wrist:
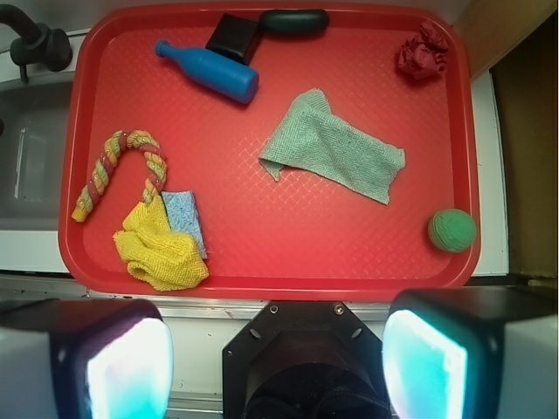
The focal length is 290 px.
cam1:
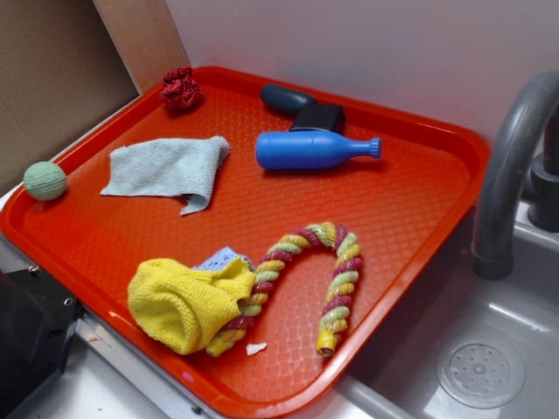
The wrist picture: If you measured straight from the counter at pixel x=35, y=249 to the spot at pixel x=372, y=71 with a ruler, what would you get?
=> 40.2 cm
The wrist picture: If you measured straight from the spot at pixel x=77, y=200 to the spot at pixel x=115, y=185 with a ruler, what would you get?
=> 3.9 cm
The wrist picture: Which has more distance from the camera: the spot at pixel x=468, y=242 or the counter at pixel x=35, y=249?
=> the counter at pixel x=35, y=249
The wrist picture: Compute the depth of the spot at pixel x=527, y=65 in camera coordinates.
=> 24.8 cm
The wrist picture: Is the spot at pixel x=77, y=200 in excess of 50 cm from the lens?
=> no
